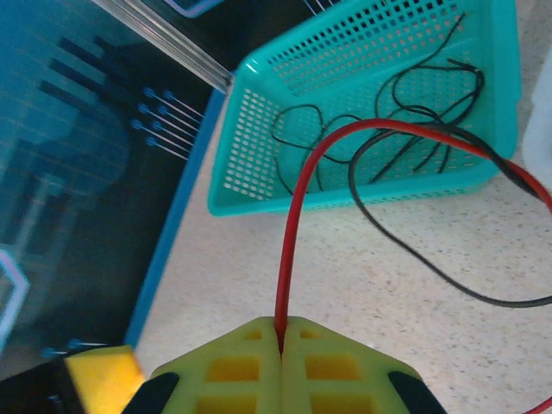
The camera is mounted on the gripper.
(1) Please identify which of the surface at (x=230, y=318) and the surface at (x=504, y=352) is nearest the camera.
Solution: the surface at (x=504, y=352)
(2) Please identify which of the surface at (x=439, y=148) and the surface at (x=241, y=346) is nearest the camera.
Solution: the surface at (x=241, y=346)
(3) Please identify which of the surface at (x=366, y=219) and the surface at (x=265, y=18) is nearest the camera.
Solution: the surface at (x=366, y=219)
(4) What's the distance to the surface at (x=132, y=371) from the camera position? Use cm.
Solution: 22.0 cm
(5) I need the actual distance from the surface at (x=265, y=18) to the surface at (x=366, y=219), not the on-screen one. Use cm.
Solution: 41.0 cm
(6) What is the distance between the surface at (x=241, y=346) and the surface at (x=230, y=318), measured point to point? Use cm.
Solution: 45.8 cm
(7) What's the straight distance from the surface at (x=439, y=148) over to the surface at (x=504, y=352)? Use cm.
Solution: 20.8 cm
